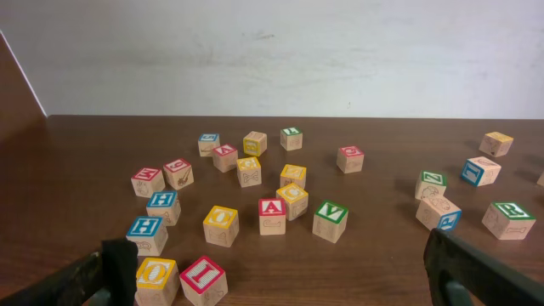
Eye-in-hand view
**in my own camera frame should I move up or down so I'm pointing straight at the yellow corner block at (155, 269)**
down

**How far ahead, along the approach direction, is the cube at (222, 223) from the gripper fingers? Use cm.**
16.2

**The gripper needs to line up with the yellow corner block at (155, 269); what side-to-side move does that take? Use cm. Use signs: + is right.**
-10.5

**Going 20 cm along the direction the fingers point: short of the yellow corner block at (155, 269) still? (yes/no)**
no

**What lateral offset do the fingertips have to make up to be aligned with the cube at (222, 223)? Use cm. Positive means right.**
-5.3

